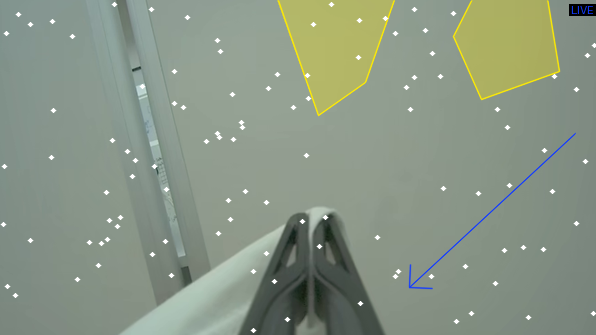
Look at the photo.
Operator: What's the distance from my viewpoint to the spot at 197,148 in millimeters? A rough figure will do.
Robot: 481 mm
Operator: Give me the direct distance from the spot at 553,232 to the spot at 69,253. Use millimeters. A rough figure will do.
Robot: 648 mm
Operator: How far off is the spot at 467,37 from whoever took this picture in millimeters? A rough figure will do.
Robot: 455 mm
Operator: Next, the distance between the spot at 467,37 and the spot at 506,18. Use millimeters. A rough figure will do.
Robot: 56 mm
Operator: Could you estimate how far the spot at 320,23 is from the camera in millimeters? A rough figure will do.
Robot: 478 mm
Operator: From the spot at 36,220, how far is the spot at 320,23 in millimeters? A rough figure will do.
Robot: 495 mm
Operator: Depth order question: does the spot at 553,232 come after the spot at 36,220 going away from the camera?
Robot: no
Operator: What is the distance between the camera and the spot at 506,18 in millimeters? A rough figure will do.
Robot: 452 mm
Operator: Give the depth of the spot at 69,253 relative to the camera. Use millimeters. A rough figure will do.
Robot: 475 mm
